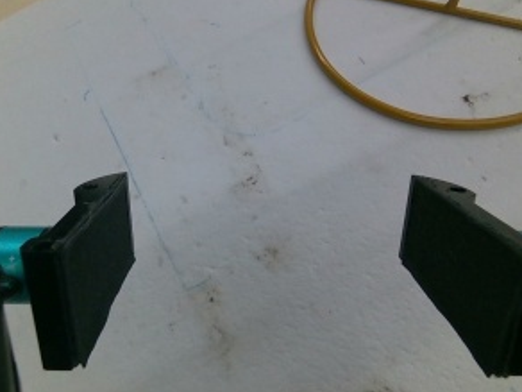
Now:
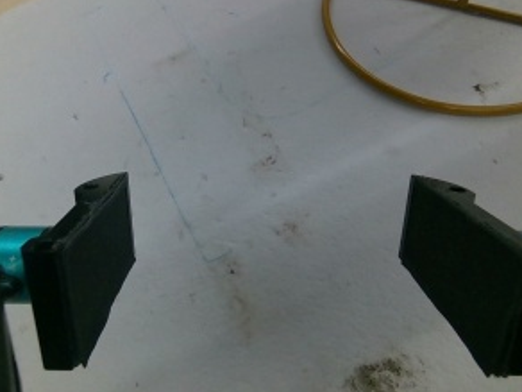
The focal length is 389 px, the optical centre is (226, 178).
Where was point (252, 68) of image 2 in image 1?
[234, 83]
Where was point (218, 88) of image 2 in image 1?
[199, 104]
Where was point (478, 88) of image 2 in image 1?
[467, 99]
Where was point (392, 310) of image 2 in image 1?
[375, 340]
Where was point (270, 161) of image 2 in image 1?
[251, 182]
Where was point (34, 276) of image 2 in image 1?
on the gripper
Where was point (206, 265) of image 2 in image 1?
[185, 293]
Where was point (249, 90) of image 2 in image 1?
[230, 106]
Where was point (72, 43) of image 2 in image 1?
[53, 60]
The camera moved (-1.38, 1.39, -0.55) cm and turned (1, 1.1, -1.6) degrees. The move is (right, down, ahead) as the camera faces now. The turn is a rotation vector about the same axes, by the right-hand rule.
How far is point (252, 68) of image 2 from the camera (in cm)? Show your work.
In image 1: (234, 83)
Lens distortion: small
Corrected for the turn = (234, 83) rotated by (-1, -1.1, 1.6) degrees = (229, 90)
Disparity in x = 229 - 252 = -23 px
Pixels from centre = 229 - 226 = 3 px
Depth = (focal length * move right - pixels from centre * move ahead) / disparity = (389 * (-1.38) - 3 * (-0.55)) / (-23) = (-536.82 - (-1.65)) / (-23) = -535.17 / (-23) = 23.3 cm
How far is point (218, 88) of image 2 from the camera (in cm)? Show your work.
In image 1: (199, 104)
Lens distortion: small
Corrected for the turn = (199, 104) rotated by (-1, -1.1, 1.6) degrees = (194, 110)
Disparity in x = 194 - 218 = -24 px
Pixels from centre = 194 - 226 = -32 px
Depth = (focal length * move right - pixels from centre * move ahead) / disparity = (389 * (-1.38) - (-32) * (-0.55)) / (-24) = (-536.82 - 17.6) / (-24) = -554.42 / (-24) = 23.1 cm
